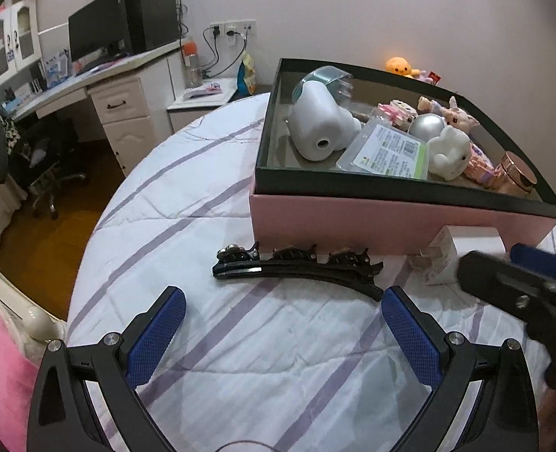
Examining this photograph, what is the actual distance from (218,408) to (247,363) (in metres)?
0.027

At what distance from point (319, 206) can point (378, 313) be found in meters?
0.066

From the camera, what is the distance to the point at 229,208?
0.157 m

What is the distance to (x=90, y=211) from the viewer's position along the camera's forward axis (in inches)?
43.35

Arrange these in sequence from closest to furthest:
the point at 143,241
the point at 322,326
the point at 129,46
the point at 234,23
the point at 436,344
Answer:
1. the point at 436,344
2. the point at 322,326
3. the point at 143,241
4. the point at 129,46
5. the point at 234,23

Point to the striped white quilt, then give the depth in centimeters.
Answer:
(218,351), 9.9 centimeters

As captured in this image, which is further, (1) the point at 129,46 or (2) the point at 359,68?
(1) the point at 129,46

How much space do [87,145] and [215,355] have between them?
2.358m

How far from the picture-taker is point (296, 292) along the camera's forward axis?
122 mm

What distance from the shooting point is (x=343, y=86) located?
217 millimetres

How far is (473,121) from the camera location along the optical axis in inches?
7.62

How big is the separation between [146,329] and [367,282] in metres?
0.107

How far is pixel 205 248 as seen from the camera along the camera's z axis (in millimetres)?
137

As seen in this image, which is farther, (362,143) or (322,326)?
(362,143)

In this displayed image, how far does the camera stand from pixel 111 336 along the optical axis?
64 mm

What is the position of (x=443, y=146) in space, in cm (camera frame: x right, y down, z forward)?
(13.8, -6.5, 15.5)

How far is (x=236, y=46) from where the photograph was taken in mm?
988

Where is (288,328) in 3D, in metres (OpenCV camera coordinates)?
(0.005, 0.050, 0.109)
